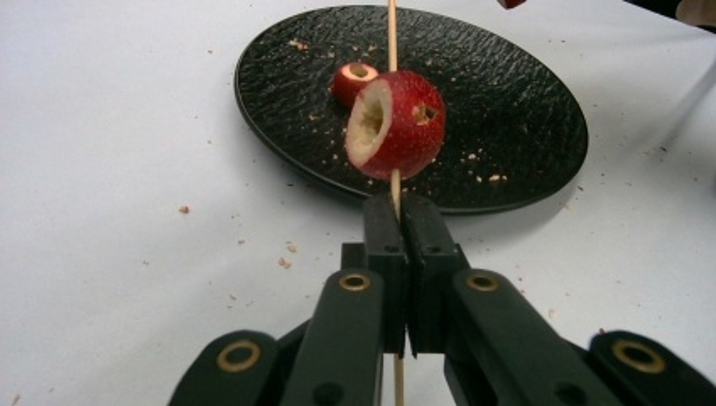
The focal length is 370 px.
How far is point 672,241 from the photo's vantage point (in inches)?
7.56

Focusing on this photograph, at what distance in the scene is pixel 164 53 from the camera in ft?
0.821

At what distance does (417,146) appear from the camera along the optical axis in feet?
0.279

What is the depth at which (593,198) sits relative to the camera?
0.677 feet

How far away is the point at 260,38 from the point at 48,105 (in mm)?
126

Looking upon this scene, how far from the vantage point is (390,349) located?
7.7cm

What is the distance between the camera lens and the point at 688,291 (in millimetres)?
172

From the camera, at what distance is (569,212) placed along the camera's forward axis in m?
0.197

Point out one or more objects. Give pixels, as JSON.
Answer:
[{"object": "thin wooden skewer", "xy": [392, 34]}]

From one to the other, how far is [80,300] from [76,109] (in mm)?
124

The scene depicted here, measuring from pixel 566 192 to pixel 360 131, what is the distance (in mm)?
162

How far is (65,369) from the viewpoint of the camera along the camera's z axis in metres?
0.121

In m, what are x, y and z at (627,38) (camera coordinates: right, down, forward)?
(0.271, -0.167, 0.367)

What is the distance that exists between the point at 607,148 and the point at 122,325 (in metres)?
0.285

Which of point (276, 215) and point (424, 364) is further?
point (276, 215)

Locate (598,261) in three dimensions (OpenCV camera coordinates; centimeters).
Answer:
(11.7, 2.8, 17.7)

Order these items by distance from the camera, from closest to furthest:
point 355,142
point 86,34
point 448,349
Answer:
point 448,349 < point 355,142 < point 86,34

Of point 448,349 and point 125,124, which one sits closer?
point 448,349
